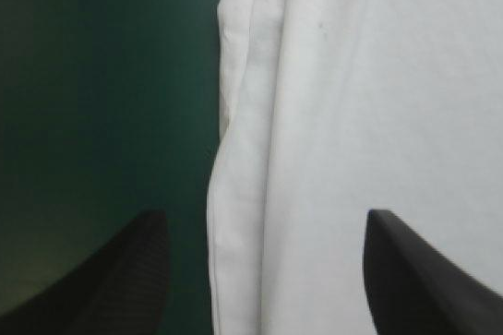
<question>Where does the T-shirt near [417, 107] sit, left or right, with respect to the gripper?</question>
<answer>right</answer>
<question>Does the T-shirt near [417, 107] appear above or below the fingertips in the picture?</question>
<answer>above</answer>
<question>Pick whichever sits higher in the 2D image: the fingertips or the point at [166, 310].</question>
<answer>the fingertips</answer>
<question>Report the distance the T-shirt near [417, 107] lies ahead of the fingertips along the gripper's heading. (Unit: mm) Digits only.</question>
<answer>162</answer>
